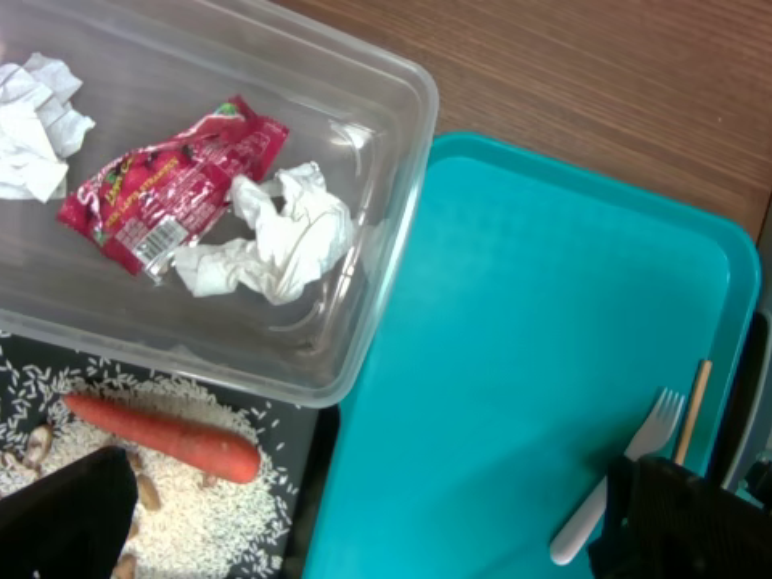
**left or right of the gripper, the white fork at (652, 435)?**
Right

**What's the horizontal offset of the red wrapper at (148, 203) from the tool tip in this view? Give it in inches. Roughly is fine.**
6 in to the left

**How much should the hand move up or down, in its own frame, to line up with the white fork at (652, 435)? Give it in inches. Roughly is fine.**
8 in down

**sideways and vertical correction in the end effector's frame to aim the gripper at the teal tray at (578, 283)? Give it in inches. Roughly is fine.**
6 in to the right; 4 in down

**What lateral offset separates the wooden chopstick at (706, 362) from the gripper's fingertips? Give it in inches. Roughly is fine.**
10 in to the right

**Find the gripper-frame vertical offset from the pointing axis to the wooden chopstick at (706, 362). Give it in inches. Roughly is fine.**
6 in down

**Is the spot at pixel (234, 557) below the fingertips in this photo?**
Yes

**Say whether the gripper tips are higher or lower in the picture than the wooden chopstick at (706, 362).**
Lower

